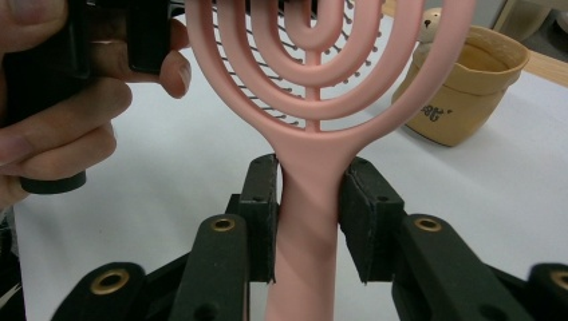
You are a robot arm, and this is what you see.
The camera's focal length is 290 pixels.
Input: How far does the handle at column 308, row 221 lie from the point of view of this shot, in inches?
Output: 3.6 inches
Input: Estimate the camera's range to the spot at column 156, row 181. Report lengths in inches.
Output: 10.0 inches
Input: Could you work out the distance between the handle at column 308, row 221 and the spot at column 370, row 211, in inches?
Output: 0.9 inches
